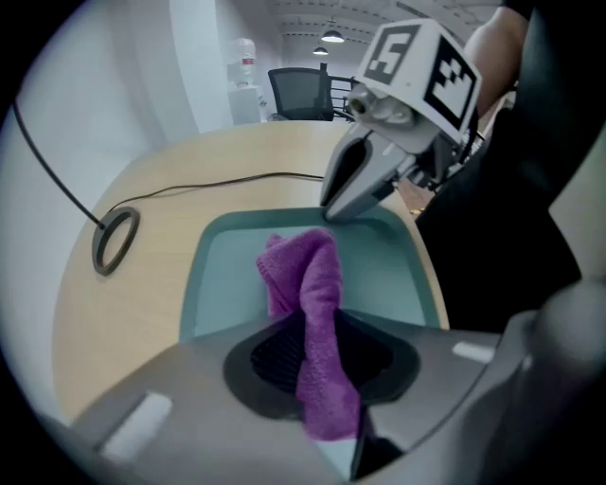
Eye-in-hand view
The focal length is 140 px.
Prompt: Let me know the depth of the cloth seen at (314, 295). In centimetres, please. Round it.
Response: 11 cm

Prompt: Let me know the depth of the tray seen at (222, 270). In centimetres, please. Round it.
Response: 13 cm

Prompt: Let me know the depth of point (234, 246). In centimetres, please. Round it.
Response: 15 cm

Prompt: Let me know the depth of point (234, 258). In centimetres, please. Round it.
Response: 14 cm

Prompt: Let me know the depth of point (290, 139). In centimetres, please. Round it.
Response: 30 cm

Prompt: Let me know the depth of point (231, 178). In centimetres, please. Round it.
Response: 22 cm

